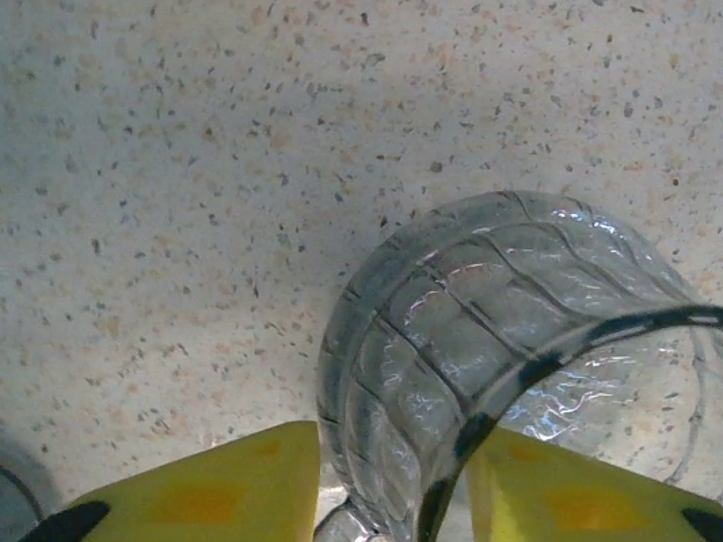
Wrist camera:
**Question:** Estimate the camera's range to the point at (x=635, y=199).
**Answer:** 162 mm

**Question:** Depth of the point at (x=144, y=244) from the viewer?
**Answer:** 160 mm

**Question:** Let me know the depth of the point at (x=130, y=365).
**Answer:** 164 mm

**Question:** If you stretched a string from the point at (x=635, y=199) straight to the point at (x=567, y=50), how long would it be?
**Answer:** 51 mm

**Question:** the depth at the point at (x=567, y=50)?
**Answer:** 156 mm

